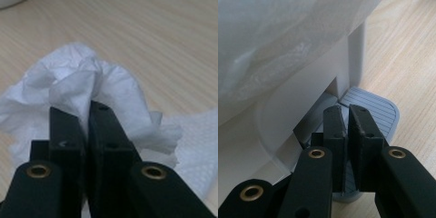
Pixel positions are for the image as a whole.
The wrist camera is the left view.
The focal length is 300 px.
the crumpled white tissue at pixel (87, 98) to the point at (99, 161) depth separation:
1.0 inches
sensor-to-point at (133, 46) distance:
10.0 inches
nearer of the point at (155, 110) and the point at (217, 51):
the point at (155, 110)
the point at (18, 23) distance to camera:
9.7 inches
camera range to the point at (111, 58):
9.6 inches
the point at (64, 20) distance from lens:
10.1 inches
